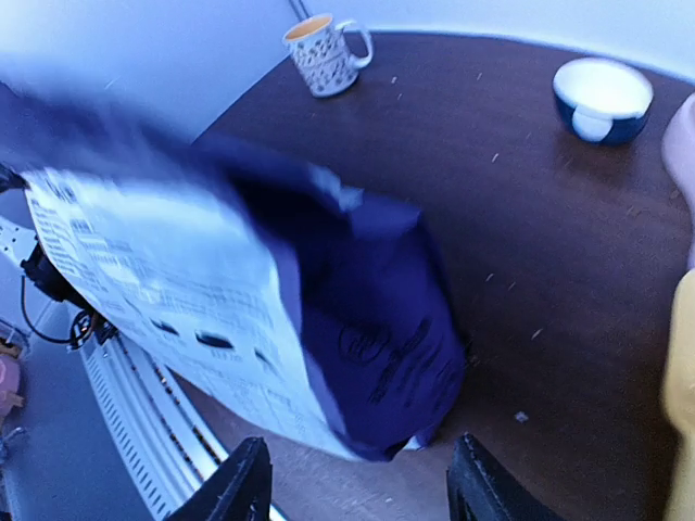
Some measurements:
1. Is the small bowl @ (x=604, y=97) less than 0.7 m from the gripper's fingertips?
yes
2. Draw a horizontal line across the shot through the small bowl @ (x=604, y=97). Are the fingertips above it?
no
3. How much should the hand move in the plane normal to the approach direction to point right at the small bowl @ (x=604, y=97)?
right by 0.286 m, up by 0.125 m
